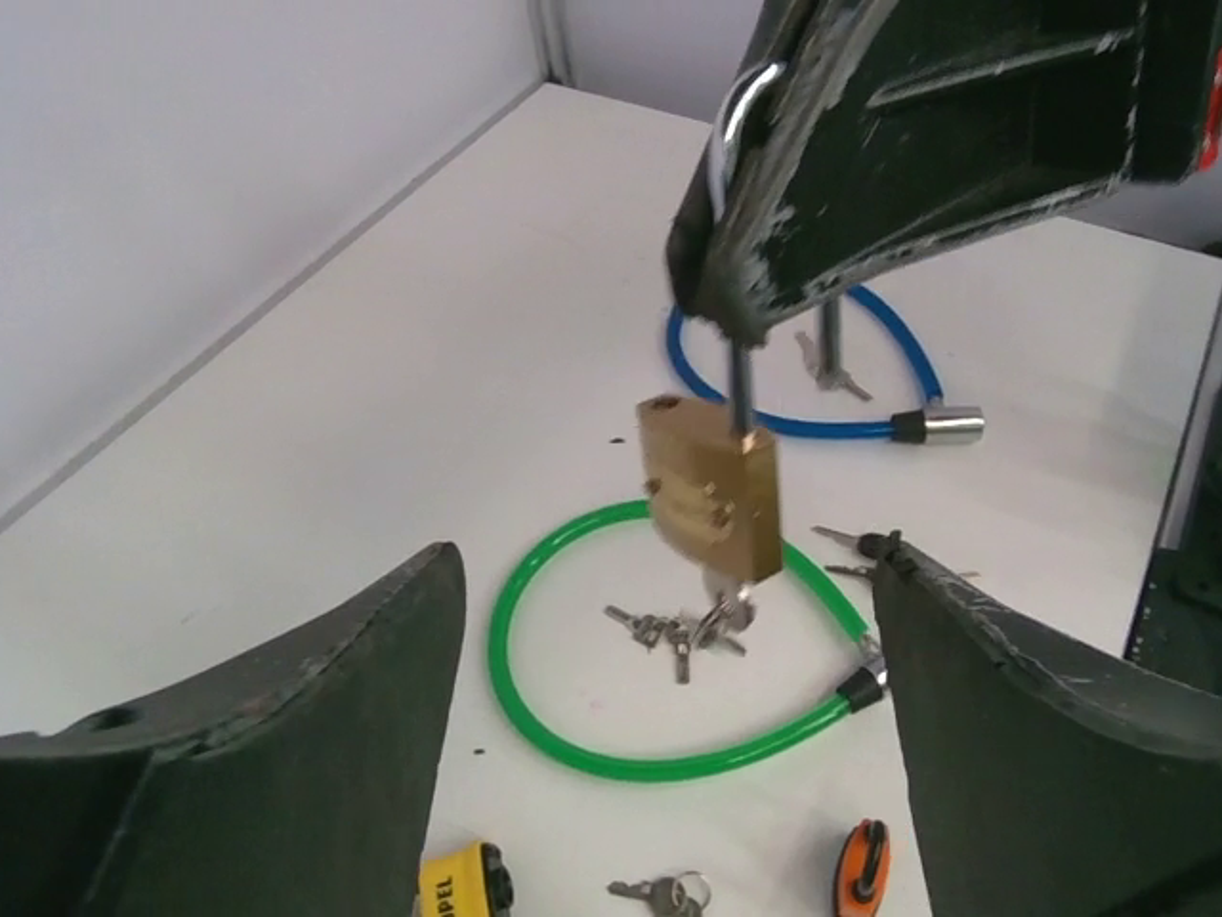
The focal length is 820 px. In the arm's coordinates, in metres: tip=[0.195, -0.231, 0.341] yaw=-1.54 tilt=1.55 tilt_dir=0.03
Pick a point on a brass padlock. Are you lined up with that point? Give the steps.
Brass padlock: at (709, 486)
Where the gripper would land if lowered vertically: (671, 559)
Offset right in the image ≈ 0.008 m
Offset up in the image ≈ 0.004 m
Image right, in the arm's axes = (cos(yaw), sin(yaw)) = (cos(-1.54), sin(-1.54)) = (0.031, -1.000)
Image up, in the arm's axes = (-sin(yaw), cos(yaw)) = (1.000, 0.031)
Move = offset right * image right + offset up * image up = 0.008 * (0.031, -1.000) + 0.004 * (1.000, 0.031) = (0.004, -0.008) m
Target = tip + move = (0.195, -0.231) + (0.004, -0.008) = (0.199, -0.239) m
Length of the move = sqrt(0.004^2 + (-0.008)^2) = 0.009 m
Lined up (within 0.02 m)? 0.009 < 0.02, so yes
